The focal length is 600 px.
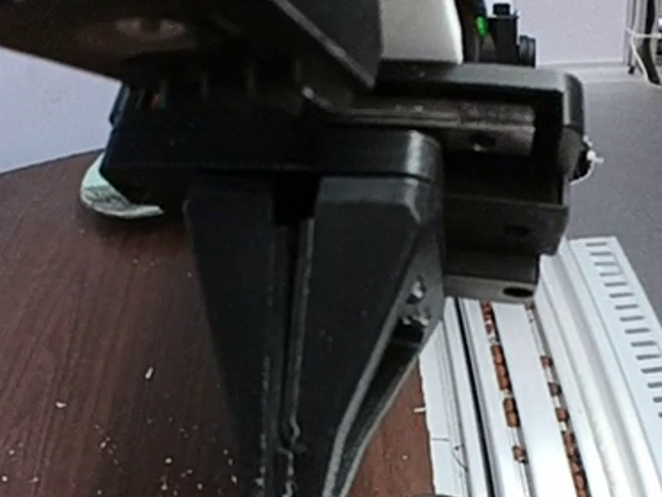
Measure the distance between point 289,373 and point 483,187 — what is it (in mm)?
55

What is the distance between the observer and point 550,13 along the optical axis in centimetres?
63.8

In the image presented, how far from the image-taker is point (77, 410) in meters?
0.371

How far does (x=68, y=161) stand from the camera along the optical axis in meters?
0.681

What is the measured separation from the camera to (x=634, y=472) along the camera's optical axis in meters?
0.277

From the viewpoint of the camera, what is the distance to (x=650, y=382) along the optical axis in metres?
0.320

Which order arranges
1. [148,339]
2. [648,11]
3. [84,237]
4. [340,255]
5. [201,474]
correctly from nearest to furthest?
[340,255] < [201,474] < [148,339] < [84,237] < [648,11]

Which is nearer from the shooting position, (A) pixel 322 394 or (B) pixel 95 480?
(A) pixel 322 394

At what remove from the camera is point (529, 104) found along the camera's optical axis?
0.108 meters

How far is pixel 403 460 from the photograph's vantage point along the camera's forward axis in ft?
1.022

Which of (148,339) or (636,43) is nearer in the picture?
(148,339)

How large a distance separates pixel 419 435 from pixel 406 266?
24.7 centimetres

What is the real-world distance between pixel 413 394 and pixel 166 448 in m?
0.153

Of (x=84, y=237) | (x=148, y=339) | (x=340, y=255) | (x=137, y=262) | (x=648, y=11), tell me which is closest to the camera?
(x=340, y=255)

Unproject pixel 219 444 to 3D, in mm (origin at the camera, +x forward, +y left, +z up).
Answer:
(337, 66, -115)

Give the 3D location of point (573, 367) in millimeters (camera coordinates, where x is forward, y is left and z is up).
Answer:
(340, -149, -71)

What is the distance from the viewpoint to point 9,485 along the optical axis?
1.075 feet

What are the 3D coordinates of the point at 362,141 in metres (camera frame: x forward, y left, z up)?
(0.106, -0.006, 0.019)

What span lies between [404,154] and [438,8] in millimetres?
27

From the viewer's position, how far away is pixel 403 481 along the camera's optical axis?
301 mm

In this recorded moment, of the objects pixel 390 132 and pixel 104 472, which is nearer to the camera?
pixel 390 132

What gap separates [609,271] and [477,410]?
15.3cm

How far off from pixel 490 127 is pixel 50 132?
0.764 m
